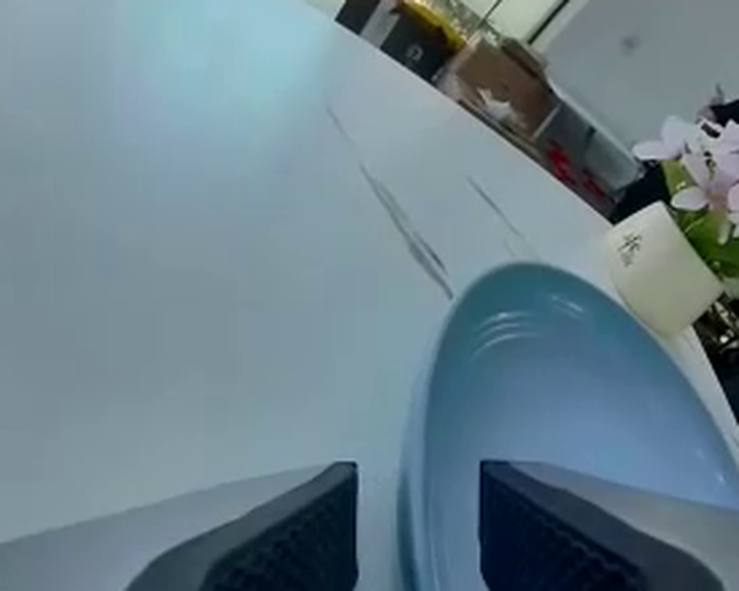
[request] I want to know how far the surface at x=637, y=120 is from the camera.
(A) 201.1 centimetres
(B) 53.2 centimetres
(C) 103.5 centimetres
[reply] (A) 201.1 centimetres
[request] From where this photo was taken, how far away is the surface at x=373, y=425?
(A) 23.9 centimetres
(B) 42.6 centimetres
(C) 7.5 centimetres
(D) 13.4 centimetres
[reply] (D) 13.4 centimetres
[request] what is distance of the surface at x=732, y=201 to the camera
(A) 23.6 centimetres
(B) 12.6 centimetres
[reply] (A) 23.6 centimetres
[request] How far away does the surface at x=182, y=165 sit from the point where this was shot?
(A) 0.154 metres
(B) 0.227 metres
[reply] (A) 0.154 metres
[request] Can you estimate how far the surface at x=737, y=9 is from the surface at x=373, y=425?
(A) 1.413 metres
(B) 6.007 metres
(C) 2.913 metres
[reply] (C) 2.913 metres
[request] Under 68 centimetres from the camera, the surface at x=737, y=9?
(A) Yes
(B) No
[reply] (B) No
